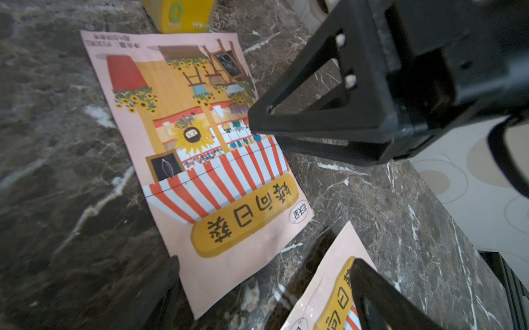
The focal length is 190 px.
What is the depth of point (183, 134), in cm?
12.8
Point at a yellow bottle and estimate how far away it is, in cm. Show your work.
Pixel: (177, 16)
Opposite edges: (150, 16), (210, 16)
Size in pixels = 210 − 150 = 60 px
Real size ≈ 4.5 cm
Distance from the camera = focal length × real size / size in pixels = 190 × 4.5 / 60 = 14.2 cm
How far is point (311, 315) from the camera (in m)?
0.123
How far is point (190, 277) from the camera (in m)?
0.103
